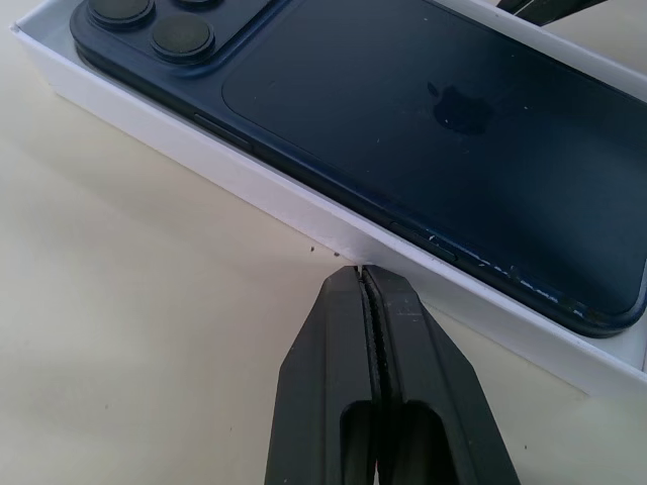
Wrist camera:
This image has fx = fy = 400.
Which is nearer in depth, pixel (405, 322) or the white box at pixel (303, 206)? Pixel (405, 322).
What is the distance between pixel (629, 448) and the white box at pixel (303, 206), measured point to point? Around 9.7 cm.
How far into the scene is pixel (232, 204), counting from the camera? Around 10.7 cm.
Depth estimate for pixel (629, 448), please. Around 9.5 cm.
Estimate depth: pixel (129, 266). Around 10.0 cm.
